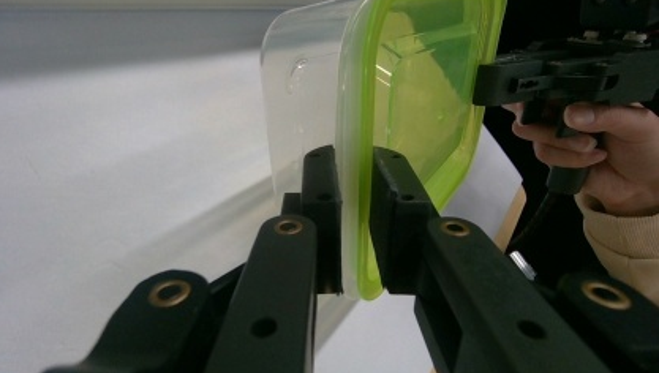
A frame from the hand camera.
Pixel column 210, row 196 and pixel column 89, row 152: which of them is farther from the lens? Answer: Pixel column 210, row 196.
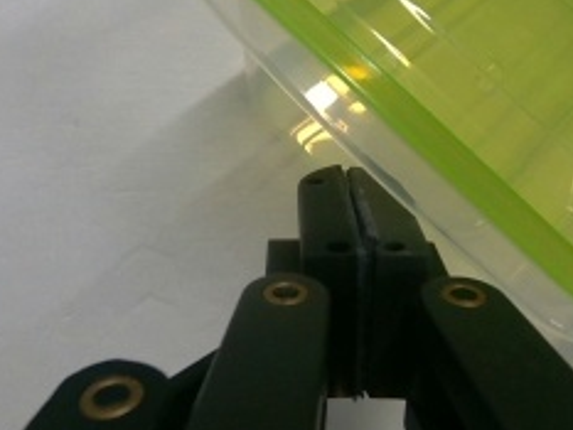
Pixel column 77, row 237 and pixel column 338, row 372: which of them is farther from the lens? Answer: Pixel column 77, row 237.
